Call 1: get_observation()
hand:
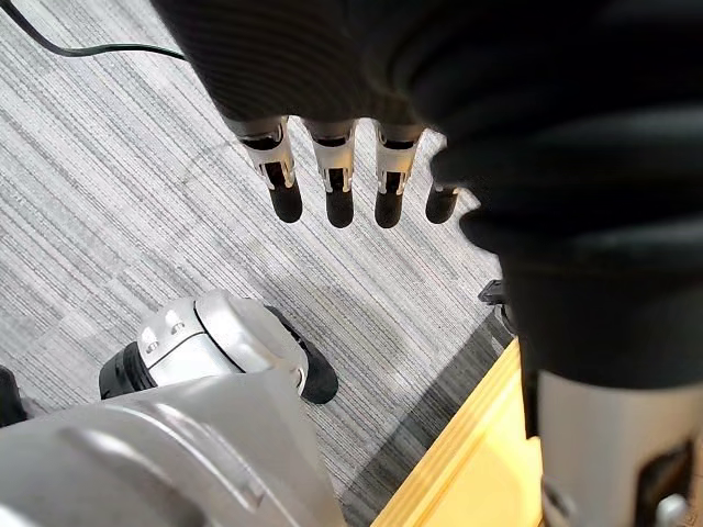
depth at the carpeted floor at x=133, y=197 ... 19 in
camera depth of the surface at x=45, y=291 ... 18 in
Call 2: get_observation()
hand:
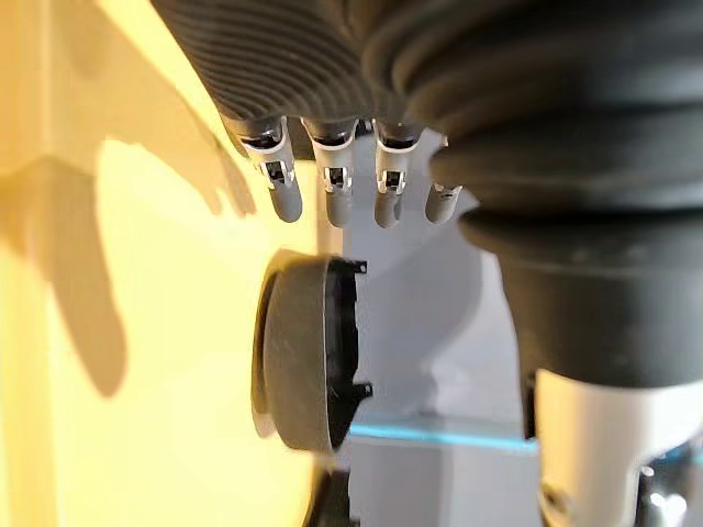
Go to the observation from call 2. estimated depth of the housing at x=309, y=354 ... 8 in
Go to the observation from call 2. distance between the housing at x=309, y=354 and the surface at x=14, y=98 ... 7 in
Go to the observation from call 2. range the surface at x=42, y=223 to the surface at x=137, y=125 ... 2 in
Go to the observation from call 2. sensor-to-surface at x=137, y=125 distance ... 4 in
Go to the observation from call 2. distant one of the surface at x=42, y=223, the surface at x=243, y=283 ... the surface at x=243, y=283
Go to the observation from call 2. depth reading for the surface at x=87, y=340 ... 4 in
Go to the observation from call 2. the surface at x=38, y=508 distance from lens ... 3 in
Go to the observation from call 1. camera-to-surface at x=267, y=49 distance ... 3 in
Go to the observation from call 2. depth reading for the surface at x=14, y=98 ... 3 in
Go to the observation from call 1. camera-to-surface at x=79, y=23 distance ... 19 in
